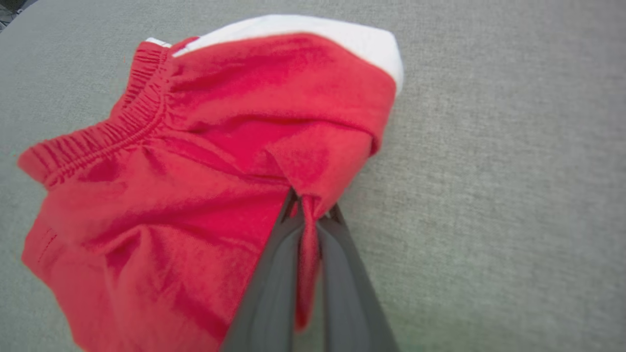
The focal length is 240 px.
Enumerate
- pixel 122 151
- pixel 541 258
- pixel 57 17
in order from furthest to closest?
pixel 57 17 → pixel 122 151 → pixel 541 258

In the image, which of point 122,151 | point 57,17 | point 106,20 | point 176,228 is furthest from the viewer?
point 57,17

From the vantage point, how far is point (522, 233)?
0.097 metres

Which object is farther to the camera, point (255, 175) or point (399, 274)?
point (255, 175)

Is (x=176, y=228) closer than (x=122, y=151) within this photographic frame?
Yes

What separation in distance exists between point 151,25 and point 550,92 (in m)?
0.293

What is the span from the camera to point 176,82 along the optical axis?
13.9 centimetres

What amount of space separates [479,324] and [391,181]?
66mm

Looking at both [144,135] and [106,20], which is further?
[106,20]

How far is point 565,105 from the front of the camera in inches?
4.52

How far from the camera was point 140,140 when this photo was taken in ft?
0.482

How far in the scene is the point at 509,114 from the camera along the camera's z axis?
117 mm

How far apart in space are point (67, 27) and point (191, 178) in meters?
0.280

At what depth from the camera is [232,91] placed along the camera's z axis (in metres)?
0.133

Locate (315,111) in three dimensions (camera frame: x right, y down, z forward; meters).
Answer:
(0.002, -0.028, 0.111)

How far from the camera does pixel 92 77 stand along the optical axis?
0.636 feet

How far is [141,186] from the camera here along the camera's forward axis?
0.429 feet

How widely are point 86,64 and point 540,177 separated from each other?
1.090 feet

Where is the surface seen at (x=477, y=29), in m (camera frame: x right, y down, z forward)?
(0.102, -0.088, 0.143)

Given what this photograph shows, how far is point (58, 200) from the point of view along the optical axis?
0.398ft

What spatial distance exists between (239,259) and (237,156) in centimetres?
5.4

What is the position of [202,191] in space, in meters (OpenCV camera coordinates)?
(-0.057, 0.010, 0.126)

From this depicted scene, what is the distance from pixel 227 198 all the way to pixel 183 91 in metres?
0.072
